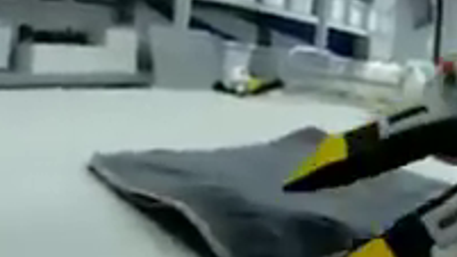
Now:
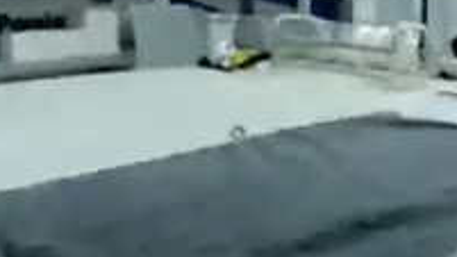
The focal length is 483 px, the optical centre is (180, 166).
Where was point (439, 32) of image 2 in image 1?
hidden
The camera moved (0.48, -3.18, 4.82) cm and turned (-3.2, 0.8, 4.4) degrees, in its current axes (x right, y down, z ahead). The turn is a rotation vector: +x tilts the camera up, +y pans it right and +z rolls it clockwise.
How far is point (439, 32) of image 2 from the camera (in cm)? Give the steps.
In image 1: hidden, so can't triangulate
Depth: about 579.1 cm
